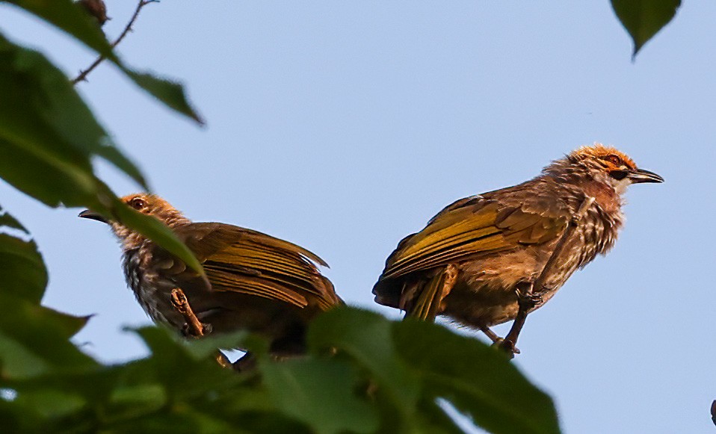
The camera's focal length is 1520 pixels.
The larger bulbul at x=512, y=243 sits 753 mm from the camera.
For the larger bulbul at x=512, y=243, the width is 61 mm.
